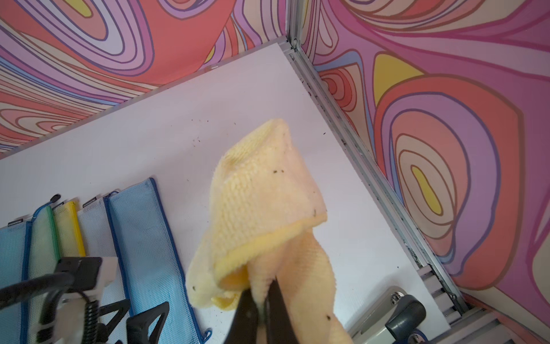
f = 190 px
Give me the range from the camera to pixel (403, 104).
328 millimeters
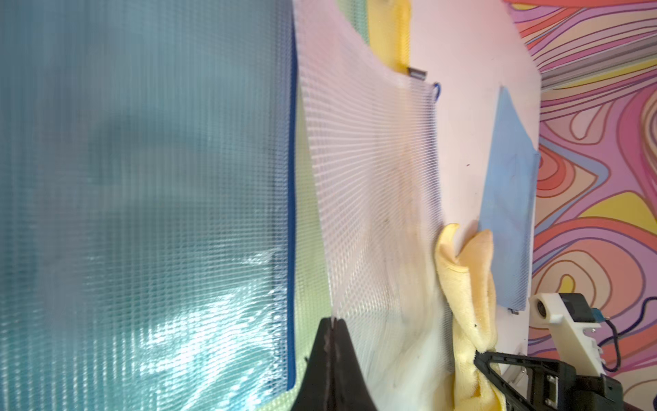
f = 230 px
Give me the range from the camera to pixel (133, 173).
115 millimeters
